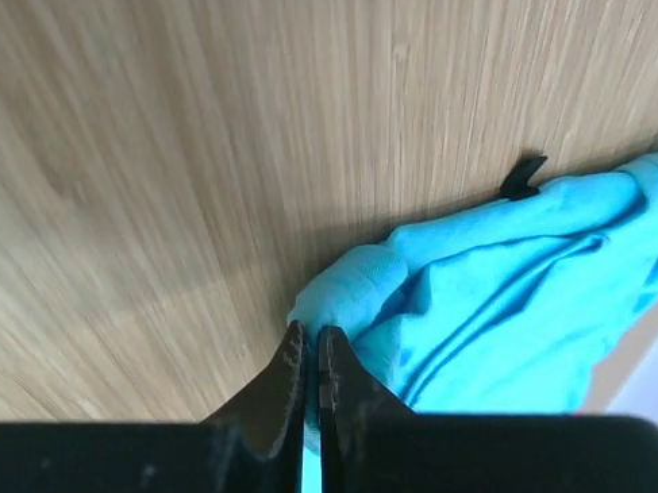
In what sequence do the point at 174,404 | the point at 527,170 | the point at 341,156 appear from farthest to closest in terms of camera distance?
the point at 527,170, the point at 174,404, the point at 341,156

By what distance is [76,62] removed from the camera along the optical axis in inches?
3.98

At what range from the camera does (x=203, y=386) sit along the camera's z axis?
0.611 feet

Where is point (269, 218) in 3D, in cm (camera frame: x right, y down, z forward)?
(-1.7, -0.8, 15.3)

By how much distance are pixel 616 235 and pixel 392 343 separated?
14.4 centimetres

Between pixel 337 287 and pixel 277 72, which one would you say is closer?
pixel 277 72

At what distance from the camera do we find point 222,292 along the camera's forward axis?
0.162 m

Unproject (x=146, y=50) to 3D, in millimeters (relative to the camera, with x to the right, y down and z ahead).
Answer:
(-36, -39, 107)

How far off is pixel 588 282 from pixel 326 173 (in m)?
0.210

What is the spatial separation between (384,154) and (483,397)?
0.231 m

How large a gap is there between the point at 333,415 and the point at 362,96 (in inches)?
3.53

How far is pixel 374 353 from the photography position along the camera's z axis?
189 millimetres

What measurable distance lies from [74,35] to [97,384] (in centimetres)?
10.2

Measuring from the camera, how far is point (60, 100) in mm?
104

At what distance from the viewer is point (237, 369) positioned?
0.190m

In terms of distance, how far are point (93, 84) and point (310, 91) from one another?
0.167 feet

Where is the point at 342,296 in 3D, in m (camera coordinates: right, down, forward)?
(0.004, 0.016, 0.164)

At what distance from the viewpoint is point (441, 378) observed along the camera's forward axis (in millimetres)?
272

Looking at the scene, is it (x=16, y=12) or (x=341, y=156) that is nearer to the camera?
(x=16, y=12)

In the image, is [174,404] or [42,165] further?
[174,404]

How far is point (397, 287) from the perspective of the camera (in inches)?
7.37

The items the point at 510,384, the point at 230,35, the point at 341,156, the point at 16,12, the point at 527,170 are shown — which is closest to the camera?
the point at 16,12

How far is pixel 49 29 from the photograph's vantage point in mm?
95
